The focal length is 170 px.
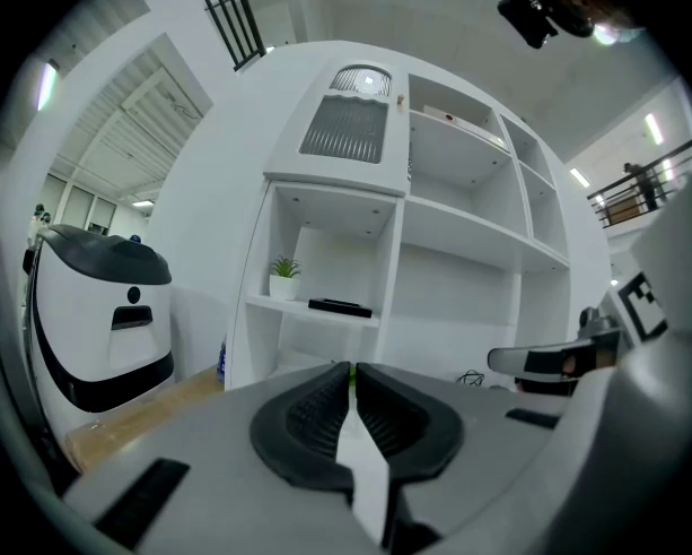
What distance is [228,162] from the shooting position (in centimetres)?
68.4

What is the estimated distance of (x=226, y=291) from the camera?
0.628m

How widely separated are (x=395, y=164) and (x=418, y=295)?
44.1cm

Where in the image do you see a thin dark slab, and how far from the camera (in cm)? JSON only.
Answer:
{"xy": [339, 310], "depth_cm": 29.4}

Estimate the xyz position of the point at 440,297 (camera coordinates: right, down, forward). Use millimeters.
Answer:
(356, 77, 586)

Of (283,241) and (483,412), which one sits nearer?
(483,412)

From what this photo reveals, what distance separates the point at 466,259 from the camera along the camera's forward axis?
1.977ft

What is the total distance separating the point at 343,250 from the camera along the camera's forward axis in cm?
55.2

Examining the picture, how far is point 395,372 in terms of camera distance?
0.300 feet

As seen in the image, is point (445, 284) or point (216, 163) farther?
point (216, 163)

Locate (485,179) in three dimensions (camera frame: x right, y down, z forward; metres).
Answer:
(0.544, -0.388, 0.494)

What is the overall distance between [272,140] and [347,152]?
67.7cm

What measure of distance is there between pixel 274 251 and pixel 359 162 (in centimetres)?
27.4

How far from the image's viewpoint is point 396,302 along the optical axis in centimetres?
58.6

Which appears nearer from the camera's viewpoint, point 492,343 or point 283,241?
point 283,241

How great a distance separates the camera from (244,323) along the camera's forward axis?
0.988 ft

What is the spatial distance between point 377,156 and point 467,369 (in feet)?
2.625

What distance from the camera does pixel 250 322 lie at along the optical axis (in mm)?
321
